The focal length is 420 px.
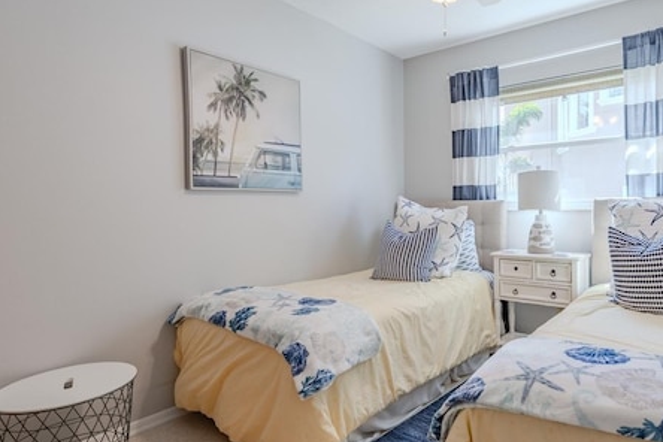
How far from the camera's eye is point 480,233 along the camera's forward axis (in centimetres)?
314

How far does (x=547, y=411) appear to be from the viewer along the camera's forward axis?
938 millimetres

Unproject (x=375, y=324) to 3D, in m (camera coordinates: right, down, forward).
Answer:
(0.21, 0.47, 1.89)

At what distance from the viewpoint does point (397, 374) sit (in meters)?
1.99

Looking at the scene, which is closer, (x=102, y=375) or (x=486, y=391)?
(x=486, y=391)

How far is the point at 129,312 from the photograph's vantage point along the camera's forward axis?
2.21m

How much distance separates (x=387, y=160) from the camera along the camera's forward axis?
3.66 metres

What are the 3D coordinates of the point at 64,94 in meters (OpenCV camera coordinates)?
(-1.17, -0.56, 2.01)

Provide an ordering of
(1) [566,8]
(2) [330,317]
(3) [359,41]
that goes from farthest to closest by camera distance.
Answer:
1. (3) [359,41]
2. (1) [566,8]
3. (2) [330,317]

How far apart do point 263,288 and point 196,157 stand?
2.67 ft

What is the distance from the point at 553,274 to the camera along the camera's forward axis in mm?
2496

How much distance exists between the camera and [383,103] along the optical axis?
3615mm

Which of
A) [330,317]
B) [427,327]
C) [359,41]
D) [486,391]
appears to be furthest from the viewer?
[359,41]

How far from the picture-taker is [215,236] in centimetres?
253

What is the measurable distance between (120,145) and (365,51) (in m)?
2.09

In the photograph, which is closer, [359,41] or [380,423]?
[380,423]

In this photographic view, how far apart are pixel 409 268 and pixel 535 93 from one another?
66.3 inches

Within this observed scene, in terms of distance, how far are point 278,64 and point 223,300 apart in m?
1.59

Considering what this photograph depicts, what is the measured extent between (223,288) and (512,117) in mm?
2503

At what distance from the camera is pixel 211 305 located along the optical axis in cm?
214

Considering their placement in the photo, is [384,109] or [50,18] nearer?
[50,18]

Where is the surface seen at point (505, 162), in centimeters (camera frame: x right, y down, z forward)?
(142, -48, 325)

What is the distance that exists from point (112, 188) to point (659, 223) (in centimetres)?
269
